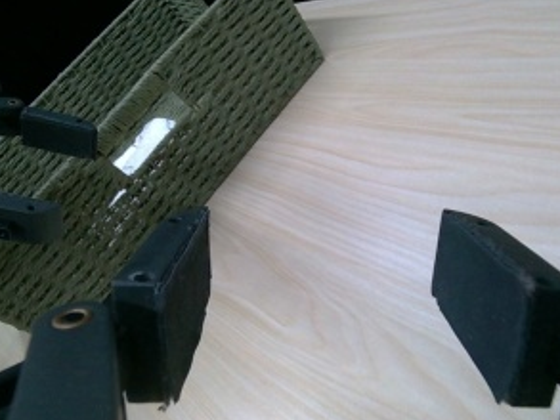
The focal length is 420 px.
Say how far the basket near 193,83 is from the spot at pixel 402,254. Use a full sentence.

From the basket near 193,83 to the spot at pixel 402,254 it is 23.2 cm.

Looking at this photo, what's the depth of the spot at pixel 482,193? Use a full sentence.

The camera is separated from the spot at pixel 482,193 by 25.3 cm.

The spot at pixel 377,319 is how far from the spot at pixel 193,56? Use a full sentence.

A straight line from the spot at pixel 193,56 to the spot at pixel 377,319 would be 26.4 cm long.

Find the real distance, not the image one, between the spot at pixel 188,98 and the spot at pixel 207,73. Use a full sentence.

A straight line from the spot at pixel 188,98 to the spot at pixel 207,73 would be 2.9 cm long.

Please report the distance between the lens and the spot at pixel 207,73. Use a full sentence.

Along the camera's viewing axis, the spot at pixel 207,73 is 37.0 cm out.

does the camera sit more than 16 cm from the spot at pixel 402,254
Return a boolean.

true

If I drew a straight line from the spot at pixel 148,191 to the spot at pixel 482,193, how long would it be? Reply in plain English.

Straight-line distance, the spot at pixel 148,191 to the spot at pixel 482,193: 26.5 cm.

